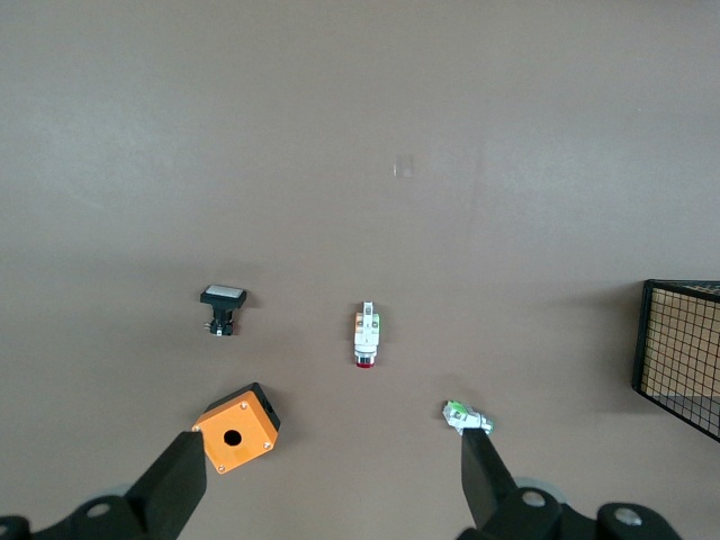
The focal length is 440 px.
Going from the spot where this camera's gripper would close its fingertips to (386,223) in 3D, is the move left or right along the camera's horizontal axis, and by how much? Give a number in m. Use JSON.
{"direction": "right", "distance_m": 0.040}

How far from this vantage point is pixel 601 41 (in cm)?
53.8

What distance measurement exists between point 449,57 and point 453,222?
0.662ft

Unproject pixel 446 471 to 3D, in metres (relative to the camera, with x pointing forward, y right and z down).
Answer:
(0.614, 0.117, 0.279)

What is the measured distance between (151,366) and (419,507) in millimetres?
422

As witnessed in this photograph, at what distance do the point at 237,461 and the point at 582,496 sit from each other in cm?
48.9

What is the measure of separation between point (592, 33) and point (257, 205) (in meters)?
0.470

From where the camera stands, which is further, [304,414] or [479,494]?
[304,414]

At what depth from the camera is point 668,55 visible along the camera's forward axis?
0.543 m

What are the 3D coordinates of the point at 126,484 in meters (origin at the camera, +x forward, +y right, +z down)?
(0.600, -0.329, 0.291)

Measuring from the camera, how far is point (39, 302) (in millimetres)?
561

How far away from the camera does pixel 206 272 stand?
0.563 metres

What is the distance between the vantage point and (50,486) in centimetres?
59.7

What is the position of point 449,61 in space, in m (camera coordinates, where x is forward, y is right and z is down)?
(0.535, 0.106, -0.264)

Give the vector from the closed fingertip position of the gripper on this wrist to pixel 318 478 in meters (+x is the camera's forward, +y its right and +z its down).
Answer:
(0.445, -0.052, 0.224)

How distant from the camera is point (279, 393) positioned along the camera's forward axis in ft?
1.934

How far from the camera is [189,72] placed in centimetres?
52.7

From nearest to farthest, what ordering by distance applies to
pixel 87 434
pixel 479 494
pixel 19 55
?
pixel 479 494 → pixel 19 55 → pixel 87 434

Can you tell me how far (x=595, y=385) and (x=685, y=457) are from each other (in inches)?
7.05

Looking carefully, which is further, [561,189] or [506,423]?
[506,423]

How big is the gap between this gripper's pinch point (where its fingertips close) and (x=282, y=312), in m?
0.421

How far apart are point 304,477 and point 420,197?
1.366 feet

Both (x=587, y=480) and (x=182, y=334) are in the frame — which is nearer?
(x=182, y=334)

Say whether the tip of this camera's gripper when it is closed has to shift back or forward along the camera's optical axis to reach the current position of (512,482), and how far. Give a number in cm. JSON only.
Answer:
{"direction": "back", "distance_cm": 4.8}

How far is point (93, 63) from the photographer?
0.522m

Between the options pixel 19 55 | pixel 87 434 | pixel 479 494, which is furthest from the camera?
pixel 87 434

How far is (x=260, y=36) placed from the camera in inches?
20.62
